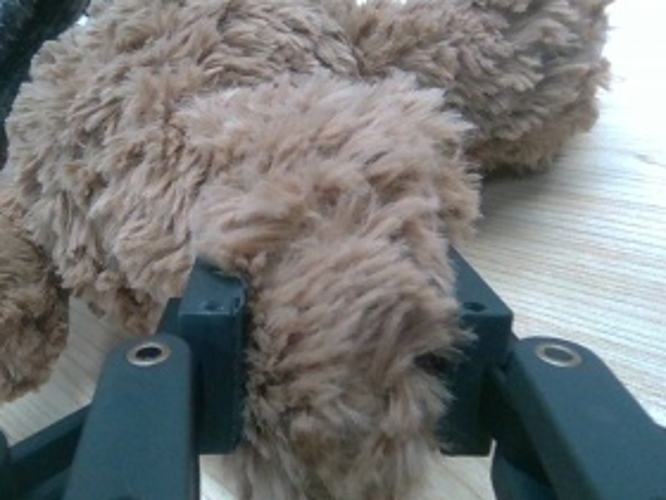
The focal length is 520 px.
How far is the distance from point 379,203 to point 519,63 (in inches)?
4.62

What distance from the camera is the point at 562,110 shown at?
7.45 inches

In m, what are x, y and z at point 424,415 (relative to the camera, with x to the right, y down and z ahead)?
(0.013, 0.024, 0.078)

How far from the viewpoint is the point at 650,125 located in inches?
8.38

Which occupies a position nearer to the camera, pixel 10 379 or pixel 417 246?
pixel 417 246

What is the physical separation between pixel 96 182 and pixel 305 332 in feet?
0.205

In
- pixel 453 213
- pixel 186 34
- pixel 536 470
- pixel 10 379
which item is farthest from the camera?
pixel 10 379

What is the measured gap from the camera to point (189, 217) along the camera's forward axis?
8.9cm

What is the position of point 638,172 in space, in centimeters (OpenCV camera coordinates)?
(10.9, -2.8, 19.7)

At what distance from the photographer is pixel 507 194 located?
0.690 ft

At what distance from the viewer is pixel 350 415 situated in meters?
0.075

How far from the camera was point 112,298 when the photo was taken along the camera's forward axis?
12.1cm

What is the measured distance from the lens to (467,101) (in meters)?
0.180

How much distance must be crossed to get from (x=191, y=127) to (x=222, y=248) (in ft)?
0.096

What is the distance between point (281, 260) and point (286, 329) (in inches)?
0.44

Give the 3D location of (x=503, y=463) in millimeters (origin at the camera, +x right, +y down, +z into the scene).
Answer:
(23, 29, 74)

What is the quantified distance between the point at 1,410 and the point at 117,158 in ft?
0.566

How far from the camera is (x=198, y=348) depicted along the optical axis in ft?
0.238

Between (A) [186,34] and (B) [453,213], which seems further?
(A) [186,34]

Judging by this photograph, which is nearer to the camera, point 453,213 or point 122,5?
point 453,213

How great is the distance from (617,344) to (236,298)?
123mm

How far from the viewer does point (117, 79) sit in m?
0.114

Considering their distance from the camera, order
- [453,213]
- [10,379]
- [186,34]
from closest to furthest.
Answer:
1. [453,213]
2. [186,34]
3. [10,379]
